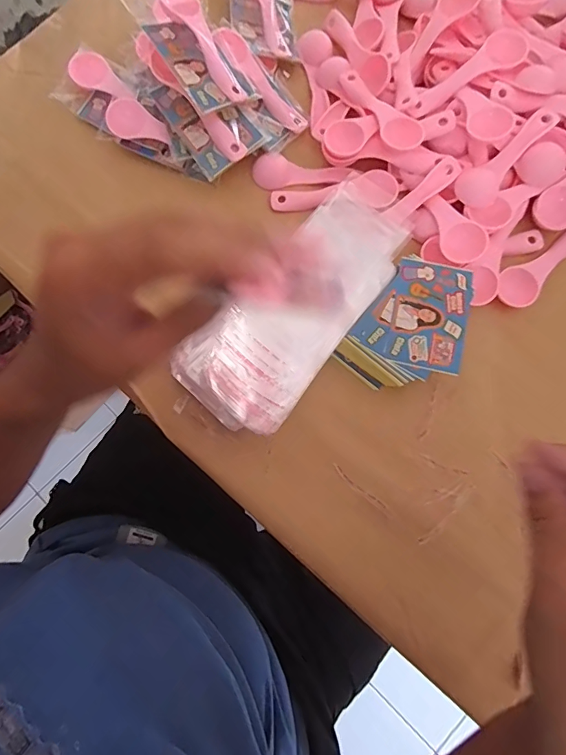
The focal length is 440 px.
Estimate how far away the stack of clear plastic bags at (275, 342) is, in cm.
36.9
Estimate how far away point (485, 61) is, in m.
0.377
